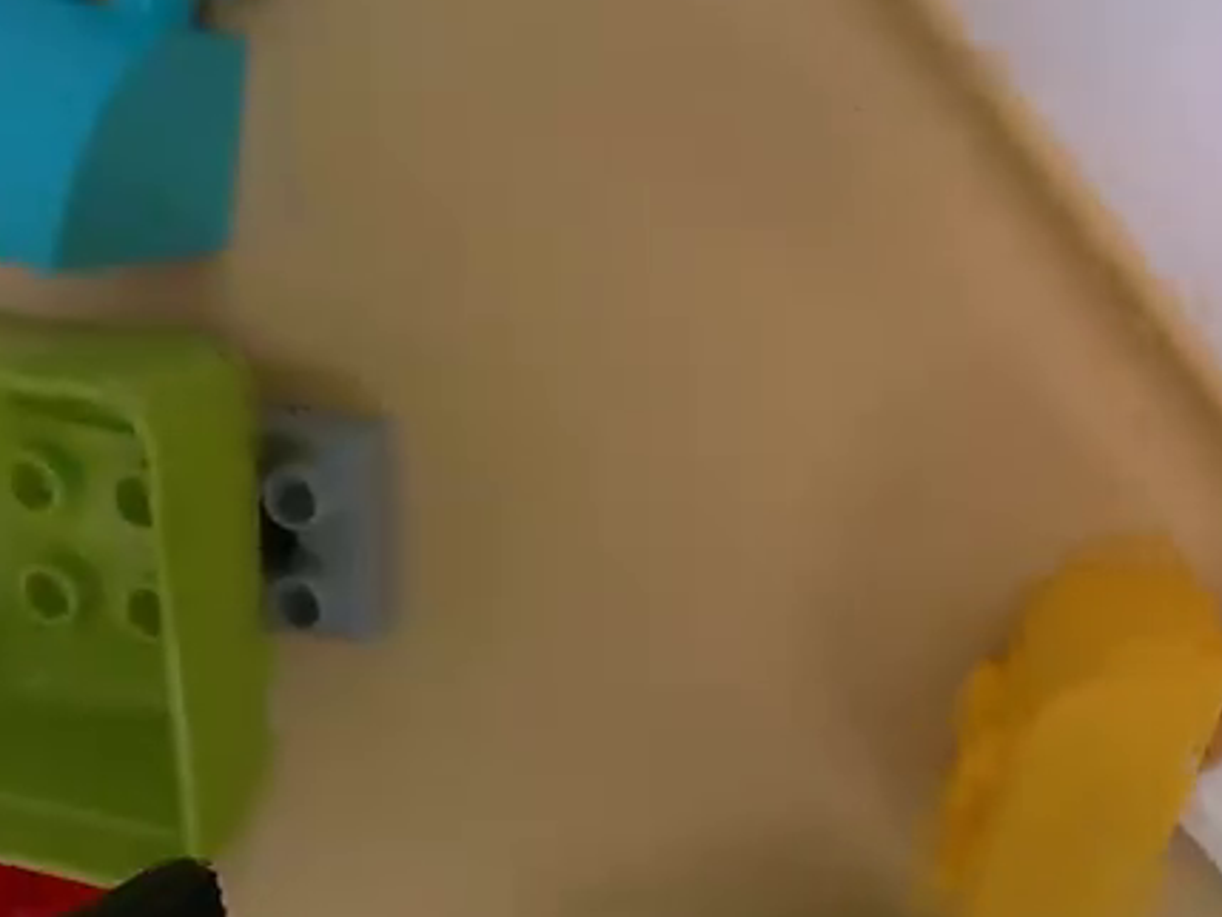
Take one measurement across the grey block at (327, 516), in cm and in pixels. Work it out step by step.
Physical size ≈ 3.4 cm
Endpoints: (327, 411), (327, 636)
Size in pixels = 636 - 411 = 225 px
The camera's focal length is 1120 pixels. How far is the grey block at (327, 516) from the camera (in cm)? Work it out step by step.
Depth = focal length · physical size / size in pixels = 1120 · 3.4 / 225 = 16.9 cm
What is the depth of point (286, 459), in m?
0.158
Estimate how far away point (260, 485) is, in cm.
15.7
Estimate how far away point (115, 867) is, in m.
0.134
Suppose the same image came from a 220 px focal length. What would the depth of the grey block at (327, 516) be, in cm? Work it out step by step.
Depth = focal length · physical size / size in pixels = 220 · 3.4 / 225 = 3.3 cm
